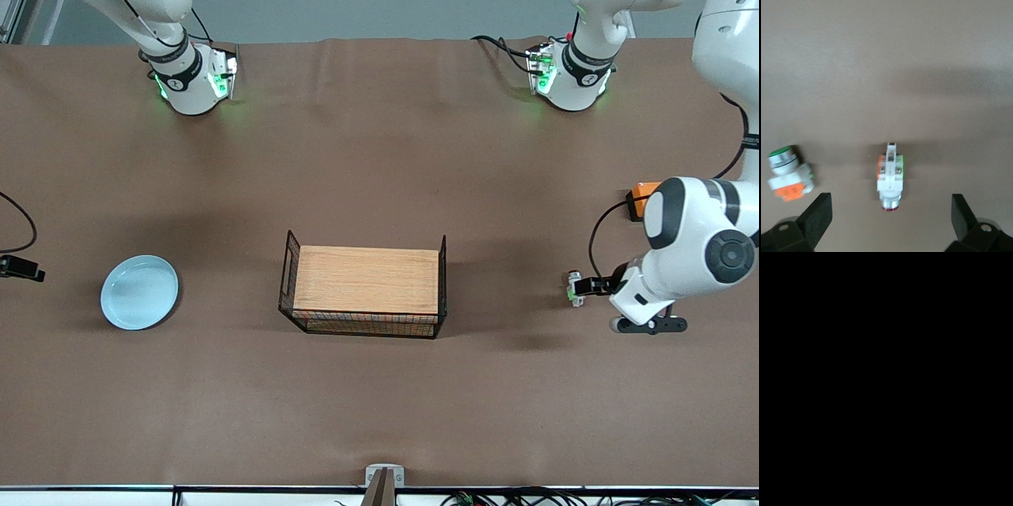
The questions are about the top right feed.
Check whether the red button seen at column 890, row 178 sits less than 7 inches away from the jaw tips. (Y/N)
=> Y.
